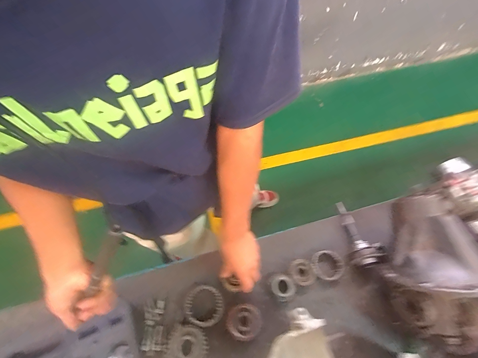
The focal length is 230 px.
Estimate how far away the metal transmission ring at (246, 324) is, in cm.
49.5
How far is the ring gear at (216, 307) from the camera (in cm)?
51.1
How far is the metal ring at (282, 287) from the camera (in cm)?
52.7
